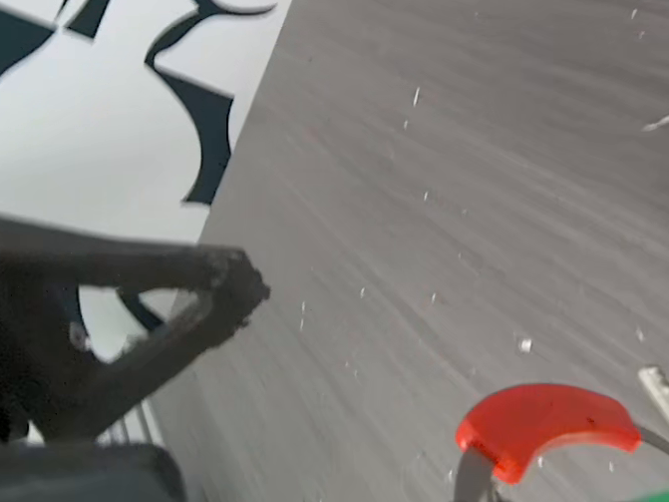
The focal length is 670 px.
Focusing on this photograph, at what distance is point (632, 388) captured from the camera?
0.844 feet

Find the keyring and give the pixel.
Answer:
(475, 482)

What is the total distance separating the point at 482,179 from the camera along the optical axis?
35.4 centimetres

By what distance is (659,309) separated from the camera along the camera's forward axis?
25.2 cm

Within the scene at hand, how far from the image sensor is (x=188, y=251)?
17.7 cm

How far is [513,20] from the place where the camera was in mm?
355

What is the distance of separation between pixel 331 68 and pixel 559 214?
0.895 ft

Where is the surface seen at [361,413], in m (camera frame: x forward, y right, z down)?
(0.406, 0.020, 0.086)

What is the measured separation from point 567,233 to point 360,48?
25.3cm

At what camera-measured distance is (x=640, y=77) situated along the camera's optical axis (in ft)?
0.904

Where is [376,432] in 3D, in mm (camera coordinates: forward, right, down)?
(392, 27, 93)

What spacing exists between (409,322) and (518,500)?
0.375 ft

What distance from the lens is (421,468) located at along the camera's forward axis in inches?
13.98

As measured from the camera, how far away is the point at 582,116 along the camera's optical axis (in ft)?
0.989

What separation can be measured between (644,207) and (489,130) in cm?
11.3

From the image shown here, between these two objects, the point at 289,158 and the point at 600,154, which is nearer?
the point at 600,154
